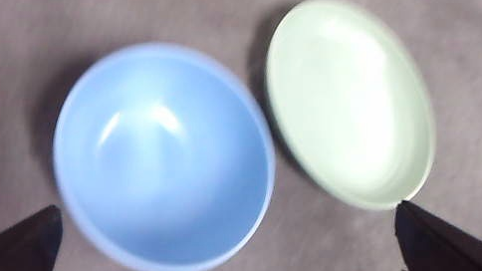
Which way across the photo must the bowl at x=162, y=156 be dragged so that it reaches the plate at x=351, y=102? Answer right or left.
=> right
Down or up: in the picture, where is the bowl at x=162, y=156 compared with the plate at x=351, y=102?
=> down
